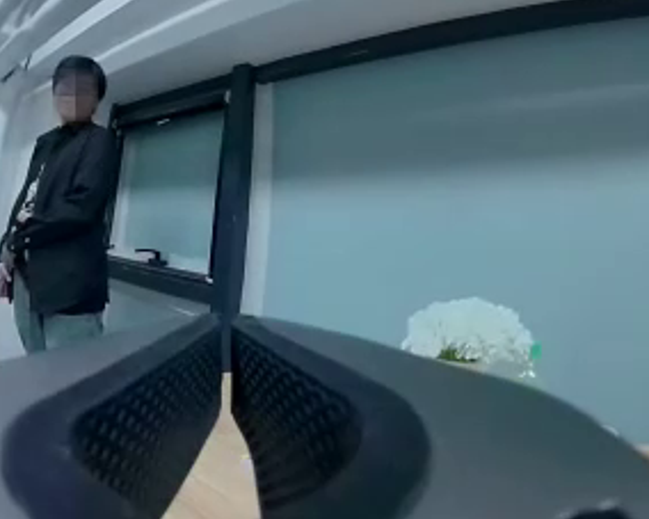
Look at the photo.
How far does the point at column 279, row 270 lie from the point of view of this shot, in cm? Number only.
121.7
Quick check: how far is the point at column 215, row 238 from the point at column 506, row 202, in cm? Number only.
92.9
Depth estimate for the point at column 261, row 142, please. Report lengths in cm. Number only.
123.3
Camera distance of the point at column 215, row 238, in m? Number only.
1.202
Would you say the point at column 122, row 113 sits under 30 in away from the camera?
No.
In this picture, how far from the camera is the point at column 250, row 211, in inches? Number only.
48.8
